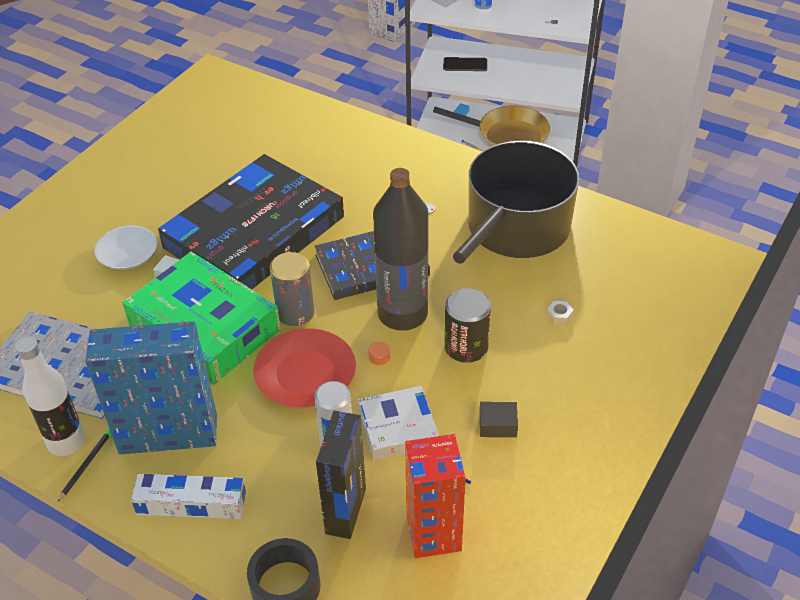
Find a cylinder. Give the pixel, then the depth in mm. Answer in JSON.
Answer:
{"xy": [379, 353], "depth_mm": 1755}

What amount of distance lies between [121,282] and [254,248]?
9.86 inches

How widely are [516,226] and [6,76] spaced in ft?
9.10

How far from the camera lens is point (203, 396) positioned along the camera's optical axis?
61.59 inches

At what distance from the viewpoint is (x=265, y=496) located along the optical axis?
62.66 inches

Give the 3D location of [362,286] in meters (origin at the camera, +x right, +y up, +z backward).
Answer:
(-0.066, 0.024, -1.868)

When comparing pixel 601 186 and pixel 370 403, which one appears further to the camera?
pixel 601 186

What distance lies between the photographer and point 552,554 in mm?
1517

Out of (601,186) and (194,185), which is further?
(601,186)

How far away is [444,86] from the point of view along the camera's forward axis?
11.238 ft

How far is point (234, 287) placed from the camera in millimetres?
1809

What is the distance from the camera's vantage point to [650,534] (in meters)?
1.09

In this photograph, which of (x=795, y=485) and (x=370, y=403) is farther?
(x=795, y=485)

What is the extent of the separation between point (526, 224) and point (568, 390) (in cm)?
32.2

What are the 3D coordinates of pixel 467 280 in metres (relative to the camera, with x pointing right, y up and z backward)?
(0.121, 0.035, -1.897)

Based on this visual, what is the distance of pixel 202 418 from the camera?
1.60m

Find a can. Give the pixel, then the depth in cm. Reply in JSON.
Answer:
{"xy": [467, 325], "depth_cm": 169.2}

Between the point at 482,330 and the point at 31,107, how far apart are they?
2.68m

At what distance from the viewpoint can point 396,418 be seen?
165.2 centimetres
